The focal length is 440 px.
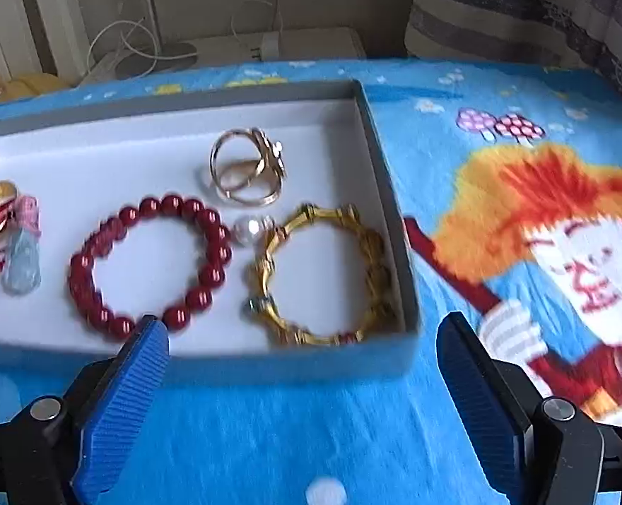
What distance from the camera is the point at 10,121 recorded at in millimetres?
248

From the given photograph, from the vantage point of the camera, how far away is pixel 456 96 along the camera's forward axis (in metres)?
0.291

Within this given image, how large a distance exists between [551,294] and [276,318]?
0.401 feet

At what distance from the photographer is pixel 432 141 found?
0.252 meters

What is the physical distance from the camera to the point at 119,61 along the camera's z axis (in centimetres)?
70.5

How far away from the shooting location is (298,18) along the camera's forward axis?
2.438ft

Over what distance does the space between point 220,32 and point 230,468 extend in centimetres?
80.9

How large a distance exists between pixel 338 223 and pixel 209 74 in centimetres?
18.5

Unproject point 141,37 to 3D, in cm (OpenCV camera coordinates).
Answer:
(-30.7, -38.1, 67.0)

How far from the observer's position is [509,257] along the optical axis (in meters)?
0.191

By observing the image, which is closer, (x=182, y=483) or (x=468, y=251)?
(x=182, y=483)

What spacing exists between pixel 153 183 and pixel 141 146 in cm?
4.1

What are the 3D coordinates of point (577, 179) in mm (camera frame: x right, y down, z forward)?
(164, -41, 228)

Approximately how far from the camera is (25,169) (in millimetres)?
249

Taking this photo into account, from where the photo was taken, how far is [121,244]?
0.203 metres

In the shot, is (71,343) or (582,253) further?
(582,253)

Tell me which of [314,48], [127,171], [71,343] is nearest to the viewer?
[71,343]

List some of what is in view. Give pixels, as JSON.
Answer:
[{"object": "dark red bead bracelet", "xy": [149, 265]}]
